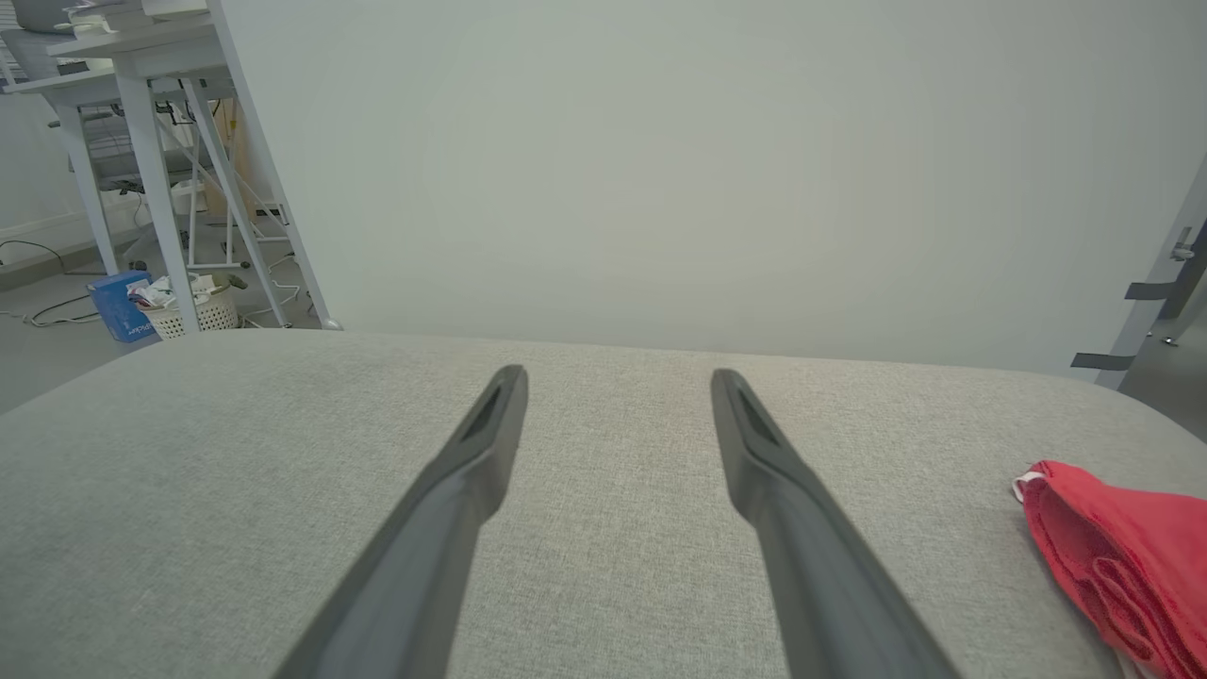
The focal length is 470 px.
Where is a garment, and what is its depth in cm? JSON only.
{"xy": [1108, 548], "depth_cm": 20.6}
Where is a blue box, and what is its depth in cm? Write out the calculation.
Location: (127, 323)
Opposite edges: (115, 275), (136, 338)
Size in the image = √((136 - 115)² + (338 - 275)²) = 66 px
Physical size ≈ 22.5 cm
Distance from the camera = focal length × physical size / size in the image = 470 × 22.5 / 66 = 160.2 cm
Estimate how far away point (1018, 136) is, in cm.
45.9
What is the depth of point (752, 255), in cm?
59.2
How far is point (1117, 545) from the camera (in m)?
0.198
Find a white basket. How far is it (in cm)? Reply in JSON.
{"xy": [215, 309], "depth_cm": 140.7}
